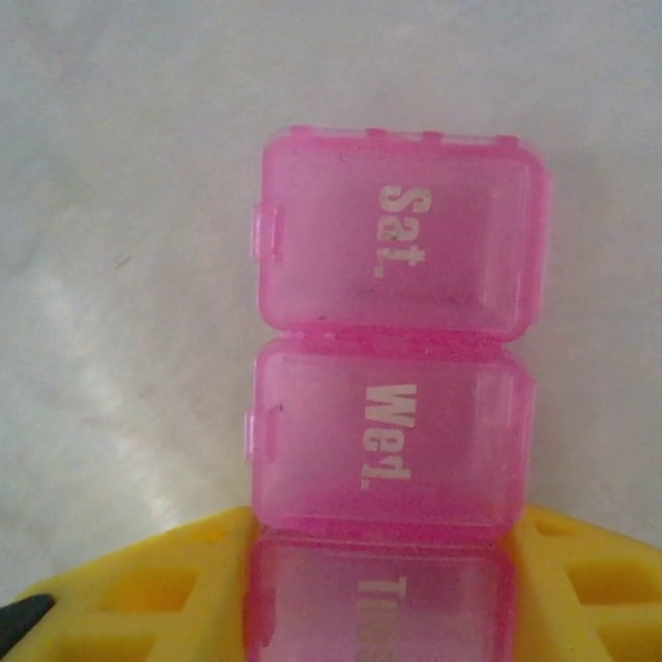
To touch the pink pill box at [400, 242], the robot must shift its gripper 0.2 inches to the right, 2.0 inches up and 0.2 inches forward.
